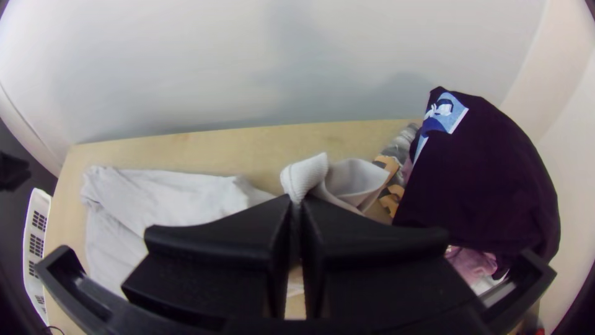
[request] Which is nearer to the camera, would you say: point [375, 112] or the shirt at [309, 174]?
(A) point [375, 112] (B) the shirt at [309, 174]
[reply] B
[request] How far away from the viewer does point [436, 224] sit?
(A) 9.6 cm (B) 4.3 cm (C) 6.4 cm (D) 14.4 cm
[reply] D
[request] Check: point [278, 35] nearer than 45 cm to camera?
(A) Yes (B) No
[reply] A
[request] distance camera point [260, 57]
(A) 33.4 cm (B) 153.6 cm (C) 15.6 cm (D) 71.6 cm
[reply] A
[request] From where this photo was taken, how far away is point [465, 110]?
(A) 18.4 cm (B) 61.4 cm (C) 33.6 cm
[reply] A
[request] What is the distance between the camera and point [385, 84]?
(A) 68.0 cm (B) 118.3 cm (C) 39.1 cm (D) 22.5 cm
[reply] C
